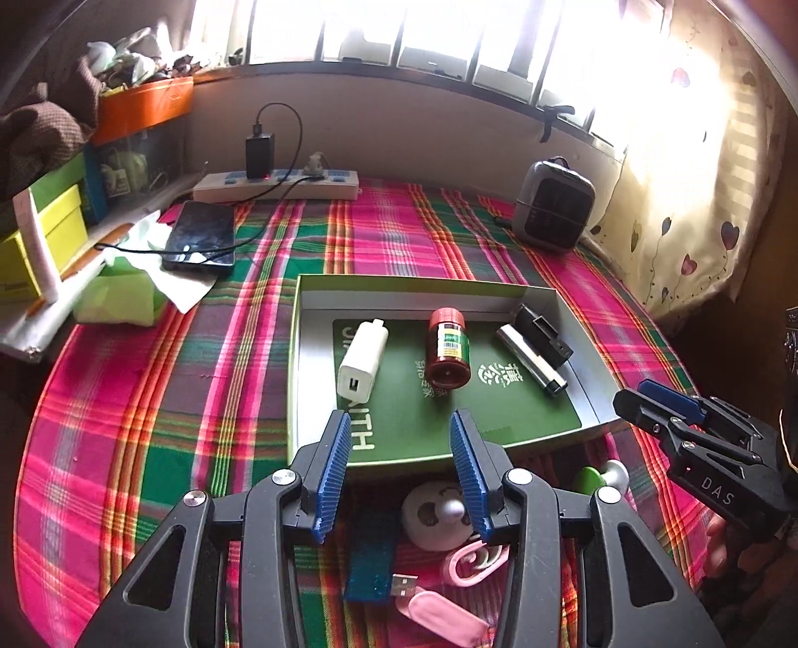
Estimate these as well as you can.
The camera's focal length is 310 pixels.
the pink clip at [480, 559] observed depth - 12.6 cm
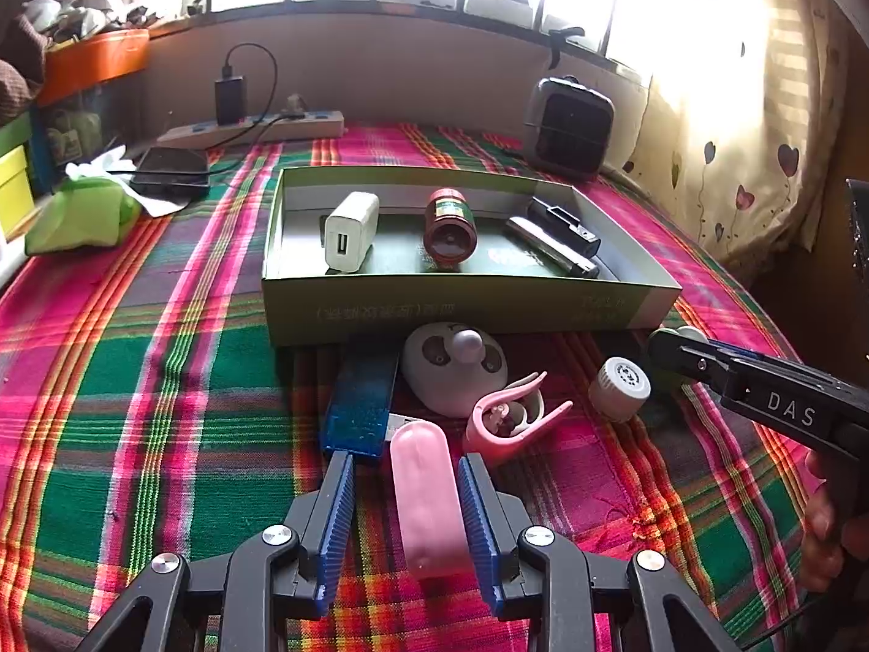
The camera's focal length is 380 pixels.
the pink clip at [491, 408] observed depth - 13.4 cm
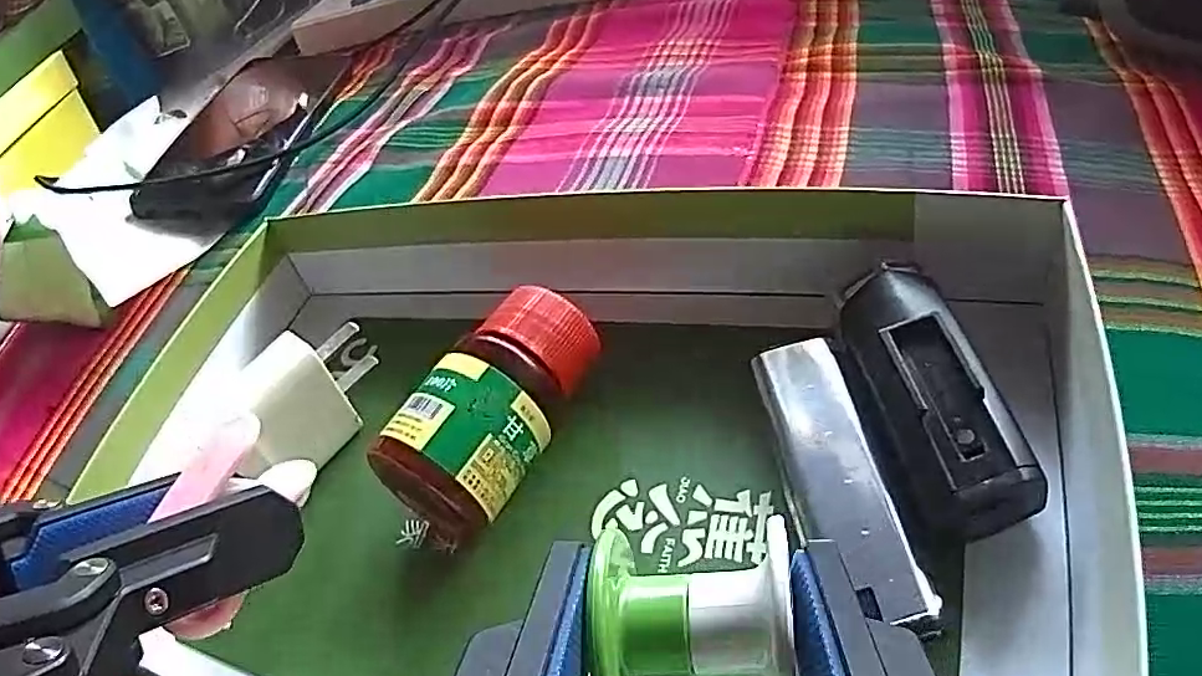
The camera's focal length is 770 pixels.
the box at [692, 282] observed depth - 20.1 cm
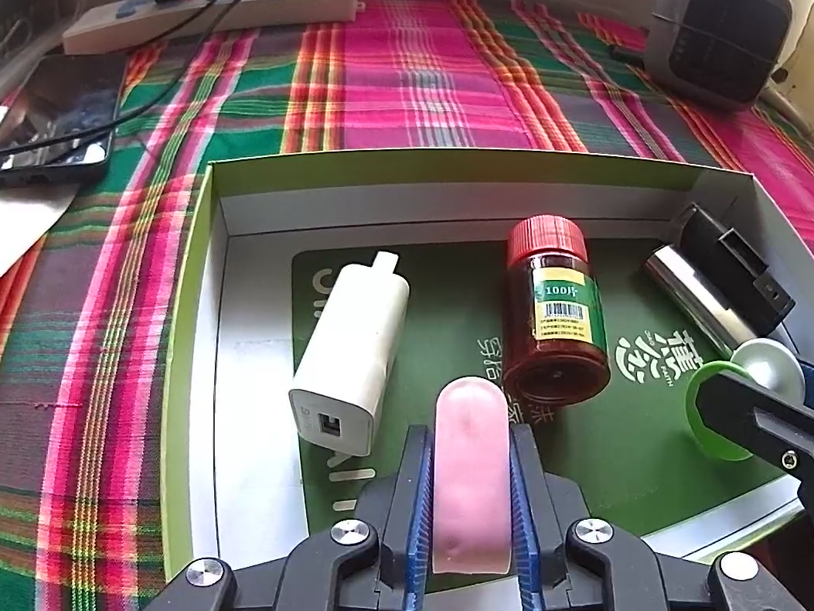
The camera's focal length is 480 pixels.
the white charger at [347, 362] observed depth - 10.4 cm
